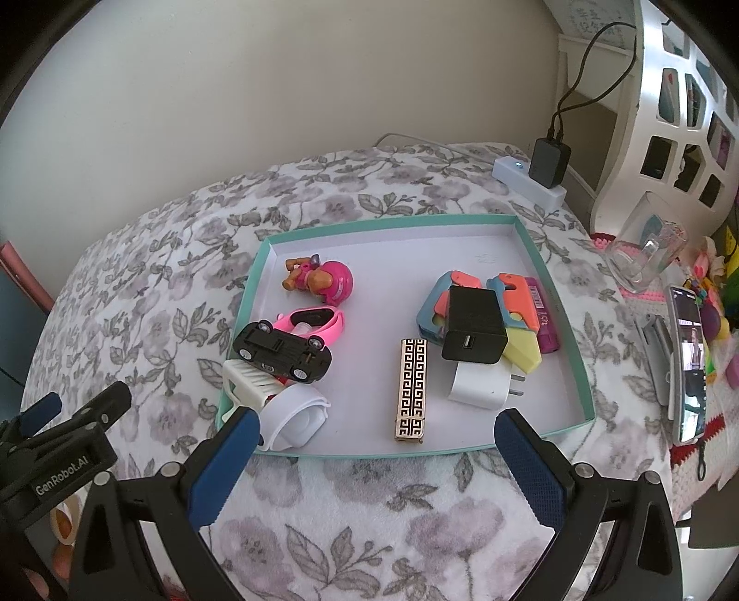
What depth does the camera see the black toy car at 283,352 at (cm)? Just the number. 20.1
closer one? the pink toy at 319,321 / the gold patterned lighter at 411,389 gold patterned lighter
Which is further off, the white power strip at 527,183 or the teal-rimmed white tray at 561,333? white power strip
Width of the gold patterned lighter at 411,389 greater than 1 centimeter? Yes
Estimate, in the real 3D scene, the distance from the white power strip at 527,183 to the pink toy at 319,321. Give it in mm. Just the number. 347
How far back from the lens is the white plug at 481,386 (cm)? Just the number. 18.9
